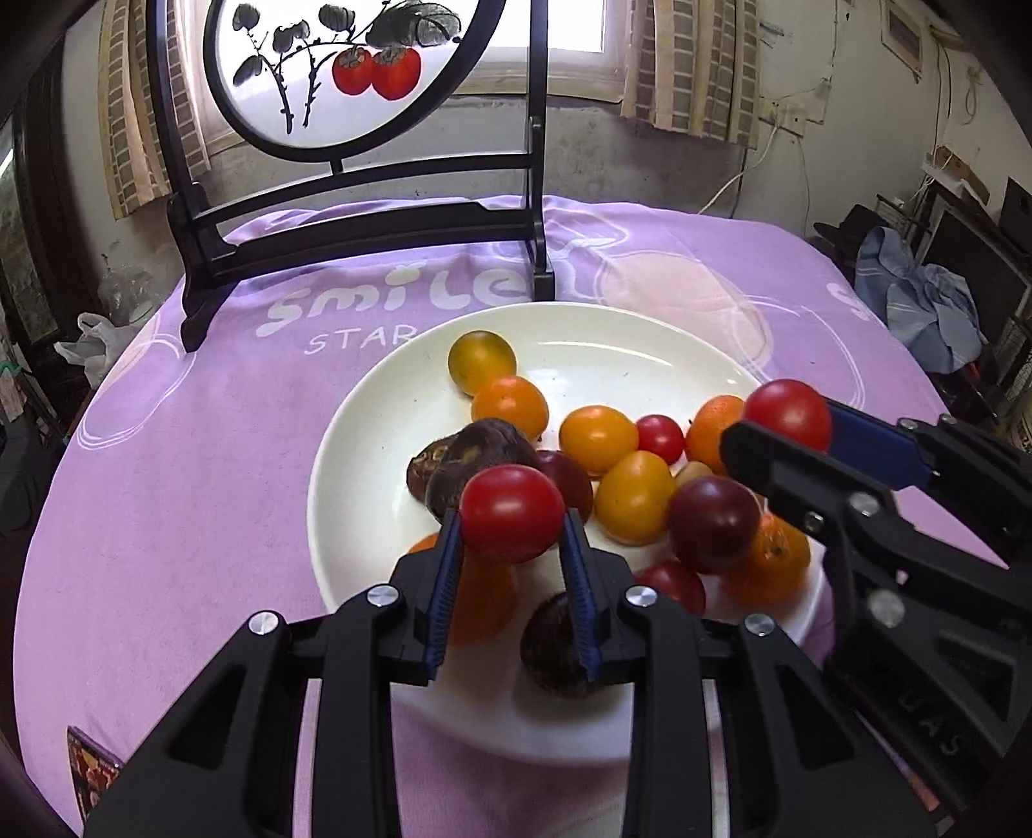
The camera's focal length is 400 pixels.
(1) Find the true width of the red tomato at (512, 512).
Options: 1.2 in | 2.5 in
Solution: 1.2 in
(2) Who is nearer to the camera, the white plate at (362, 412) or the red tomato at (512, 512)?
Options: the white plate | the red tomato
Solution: the red tomato
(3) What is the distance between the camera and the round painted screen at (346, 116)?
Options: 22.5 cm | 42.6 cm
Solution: 22.5 cm
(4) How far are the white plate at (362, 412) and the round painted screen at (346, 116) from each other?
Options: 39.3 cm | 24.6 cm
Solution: 24.6 cm
